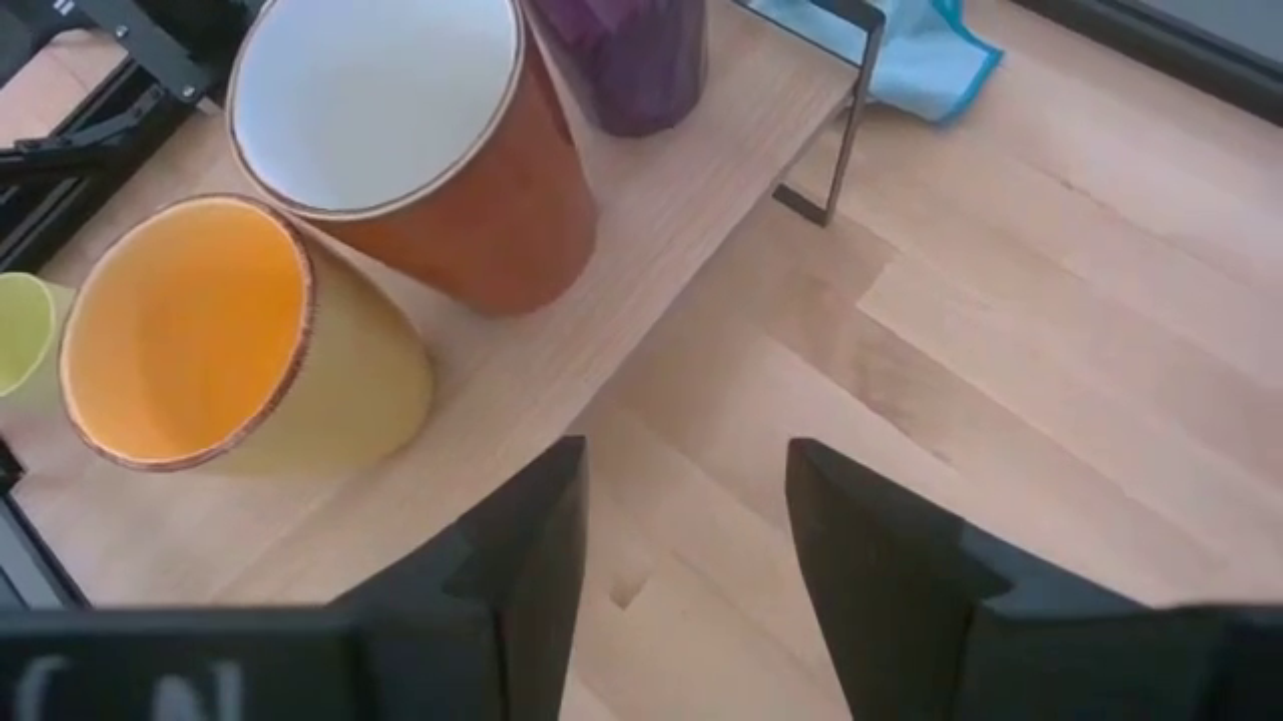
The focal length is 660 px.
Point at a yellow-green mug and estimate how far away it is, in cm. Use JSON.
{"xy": [243, 369], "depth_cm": 24.7}
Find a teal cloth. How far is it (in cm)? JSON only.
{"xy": [937, 61], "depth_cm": 42.4}
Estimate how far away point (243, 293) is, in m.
0.234
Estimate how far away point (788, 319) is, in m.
0.416
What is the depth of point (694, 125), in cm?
29.8
